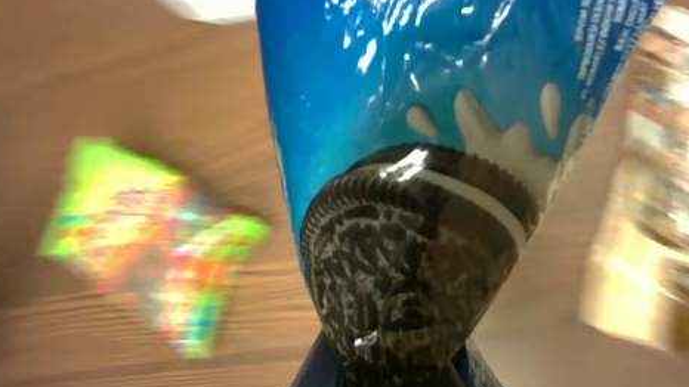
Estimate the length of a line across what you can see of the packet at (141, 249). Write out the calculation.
Real span ≈ 12.5 cm
Edge pixels: (116, 294), (183, 176)
Span in the image = √((183 - 116)² + (294 - 176)²) = 136 px
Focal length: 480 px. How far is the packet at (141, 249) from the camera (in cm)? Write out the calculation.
Depth = focal length · real span / span in the image = 480 · 12.5 / 136 = 44.1 cm
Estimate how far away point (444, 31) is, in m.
0.068
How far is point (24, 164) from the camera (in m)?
0.471
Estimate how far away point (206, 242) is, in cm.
40.0
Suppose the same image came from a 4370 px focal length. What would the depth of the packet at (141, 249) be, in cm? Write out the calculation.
Depth = focal length · real span / span in the image = 4370 · 12.5 / 136 = 401.7 cm
